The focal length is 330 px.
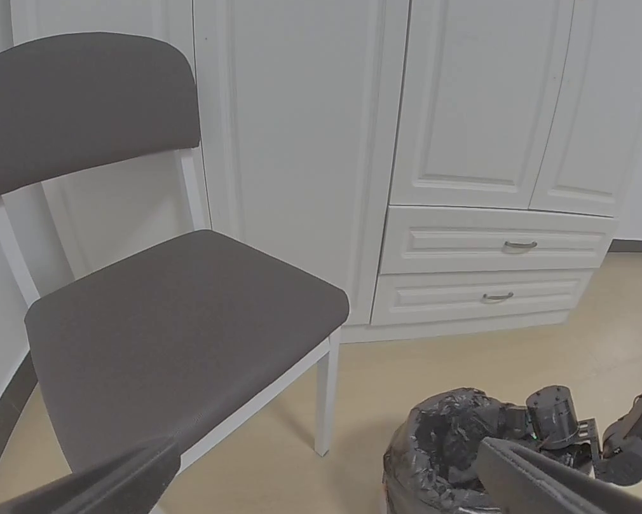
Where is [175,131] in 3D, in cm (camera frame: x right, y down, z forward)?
(-25.4, -22.2, 53.4)

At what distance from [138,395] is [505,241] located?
2.881 ft

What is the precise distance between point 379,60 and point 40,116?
579 millimetres

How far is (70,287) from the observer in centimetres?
44.6

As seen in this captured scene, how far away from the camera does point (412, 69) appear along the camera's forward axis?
1.961 ft

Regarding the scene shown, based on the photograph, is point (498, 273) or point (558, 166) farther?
point (498, 273)

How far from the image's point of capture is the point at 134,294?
433 millimetres

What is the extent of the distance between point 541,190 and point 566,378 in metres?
0.587

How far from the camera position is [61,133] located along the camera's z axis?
386mm

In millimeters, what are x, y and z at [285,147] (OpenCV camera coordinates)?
(-73, -223, 656)

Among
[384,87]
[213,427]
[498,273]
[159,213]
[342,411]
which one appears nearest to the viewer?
[213,427]

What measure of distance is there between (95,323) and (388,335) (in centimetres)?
80.0

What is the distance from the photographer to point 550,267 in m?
0.880

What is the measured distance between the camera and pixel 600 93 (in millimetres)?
633

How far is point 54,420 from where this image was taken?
0.809 ft

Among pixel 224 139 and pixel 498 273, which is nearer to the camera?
pixel 224 139

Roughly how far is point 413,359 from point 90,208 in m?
0.937

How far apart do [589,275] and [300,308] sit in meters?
1.081

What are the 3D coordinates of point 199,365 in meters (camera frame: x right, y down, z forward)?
(-0.131, 0.115, 0.331)

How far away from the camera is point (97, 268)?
2.399 feet

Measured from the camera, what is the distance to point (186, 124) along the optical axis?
545 millimetres

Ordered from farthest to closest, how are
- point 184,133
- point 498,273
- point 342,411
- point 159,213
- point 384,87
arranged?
point 498,273, point 342,411, point 159,213, point 384,87, point 184,133

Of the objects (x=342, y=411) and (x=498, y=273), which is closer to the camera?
(x=342, y=411)
